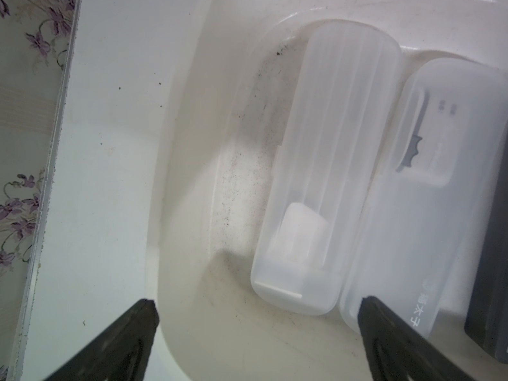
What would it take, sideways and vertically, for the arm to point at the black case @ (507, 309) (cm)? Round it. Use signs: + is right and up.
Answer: [+19, -7]
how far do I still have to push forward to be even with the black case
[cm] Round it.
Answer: 5
